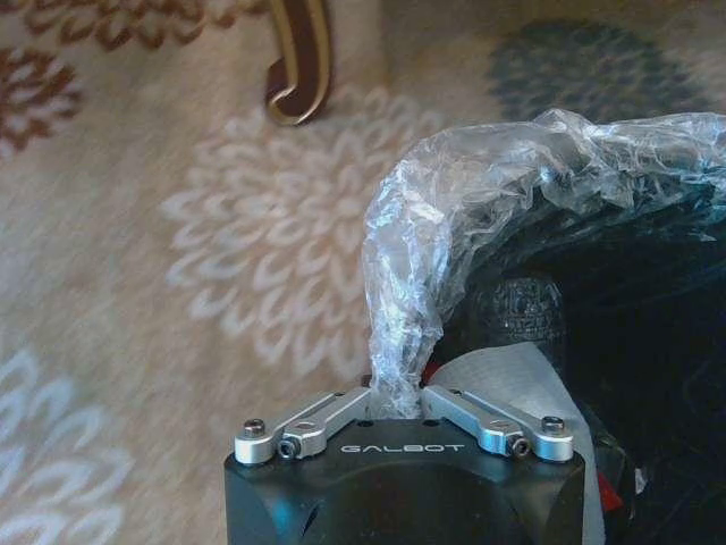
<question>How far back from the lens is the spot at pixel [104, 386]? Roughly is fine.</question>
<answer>46 cm</answer>
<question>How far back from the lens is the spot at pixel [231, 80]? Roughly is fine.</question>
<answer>67 cm</answer>
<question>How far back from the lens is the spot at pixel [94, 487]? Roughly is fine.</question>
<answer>41 cm</answer>
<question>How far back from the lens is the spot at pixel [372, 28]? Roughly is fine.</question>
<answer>75 cm</answer>
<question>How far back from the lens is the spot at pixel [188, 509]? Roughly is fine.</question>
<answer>41 cm</answer>
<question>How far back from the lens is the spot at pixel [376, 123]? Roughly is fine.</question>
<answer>65 cm</answer>
